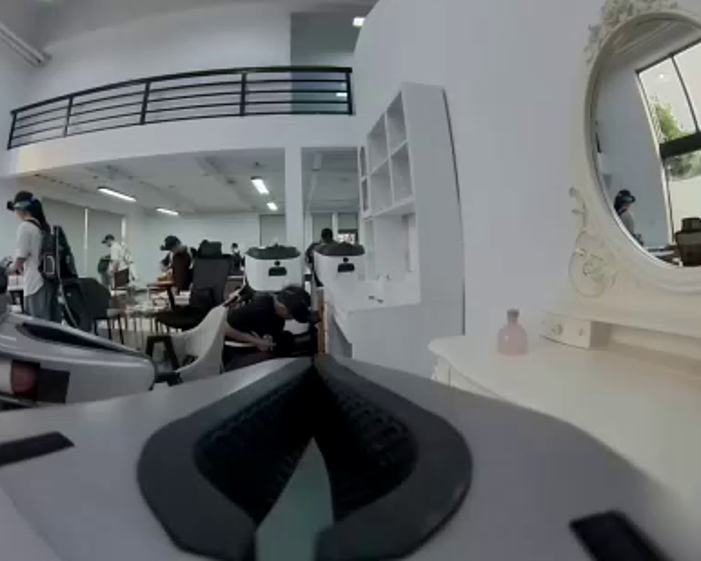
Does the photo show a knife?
no
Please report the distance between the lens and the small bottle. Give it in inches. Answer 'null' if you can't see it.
~25.7 in
